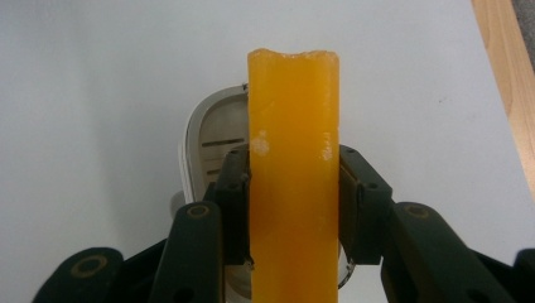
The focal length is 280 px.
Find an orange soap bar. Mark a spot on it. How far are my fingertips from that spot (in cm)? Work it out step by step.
Where the fingertips would meet: pixel (288, 167), depth ≈ 11.2 cm
Orange soap bar: pixel (292, 78), depth ≈ 8.3 cm
Forward = object depth - fingertip depth = 8.3 - 11.2 = -2.9 cm
Right of the fingertips ≈ -0.1 cm
Down from the fingertips ≈ -2.8 cm
Total distance = √(forward² + right² + down²) = √((-2.9)² + (-0.1)² + (-2.8)²) = 4.0 cm
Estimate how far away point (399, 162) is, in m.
0.212
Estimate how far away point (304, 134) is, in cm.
8.4
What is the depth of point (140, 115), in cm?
19.9
